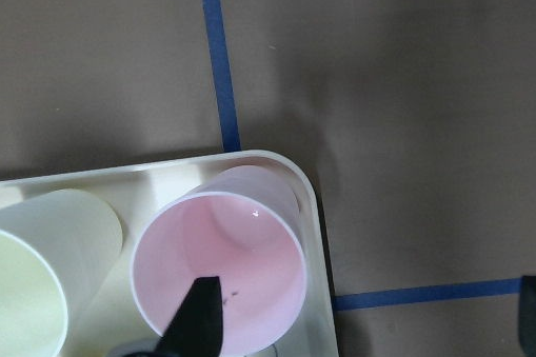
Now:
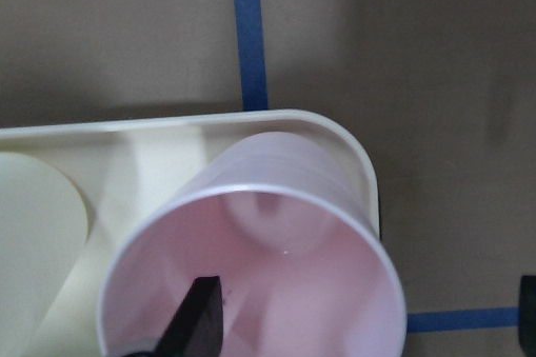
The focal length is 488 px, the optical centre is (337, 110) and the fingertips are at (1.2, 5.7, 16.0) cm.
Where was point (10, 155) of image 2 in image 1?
[68, 190]
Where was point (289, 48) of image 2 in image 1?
[253, 108]
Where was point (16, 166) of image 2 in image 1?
[74, 197]
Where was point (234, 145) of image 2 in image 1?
[217, 176]
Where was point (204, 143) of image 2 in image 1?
[198, 176]
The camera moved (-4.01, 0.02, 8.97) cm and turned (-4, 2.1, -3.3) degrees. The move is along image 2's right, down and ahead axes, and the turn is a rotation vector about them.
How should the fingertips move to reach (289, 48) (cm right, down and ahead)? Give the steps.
Same point in image 1: (253, 108)
Lens distortion: small
Corrected for the turn = (253, 108) rotated by (4, -2.1, 3.3) degrees = (235, 68)
Parallax in x = 235 - 289 = -54 px
Pixels from centre = 235 - 337 = -102 px
Depth = (focal length * move right - pixels from centre * move ahead) / parallax = (488 * (-4.01) - (-102) * 8.97) / (-54) = (-1956.88 - (-914.94)) / (-54) = -1041.94 / (-54) = 19.3 cm
Right of the camera = (x - centre x) * depth / focal length = (289 - 337) * 19.3 / 488 = -1.9 cm
Down from the camera = (y - centre y) * depth / focal length = (48 - 110) * 19.3 / 488 = -2.5 cm
Offset = (right, down, depth) - fingertips = (-1.9, -2.5, 19.3) - (1.2, 5.7, 16.0) = (-3.1, -8.2, 3.3) cm
Between the fingers? no
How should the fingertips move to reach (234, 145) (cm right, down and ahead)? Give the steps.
Same point in image 1: (217, 176)
Lens distortion: small
Corrected for the turn = (217, 176) rotated by (4, -2.1, 3.3) degrees = (196, 135)
Parallax in x = 196 - 234 = -38 px
Pixels from centre = 196 - 337 = -141 px
Depth = (focal length * move right - pixels from centre * move ahead) / parallax = (488 * (-4.01) - (-141) * 8.97) / (-38) = (-1956.88 - (-1264.77)) / (-38) = -692.11 / (-38) = 18.2 cm
Right of the camera = (x - centre x) * depth / focal length = (234 - 337) * 18.2 / 488 = -3.8 cm
Down from the camera = (y - centre y) * depth / focal length = (145 - 110) * 18.2 / 488 = 1.3 cm
Offset = (right, down, depth) - fingertips = (-3.8, 1.3, 18.2) - (1.2, 5.7, 16.0) = (-5.0, -4.4, 2.2) cm
Between the fingers? no
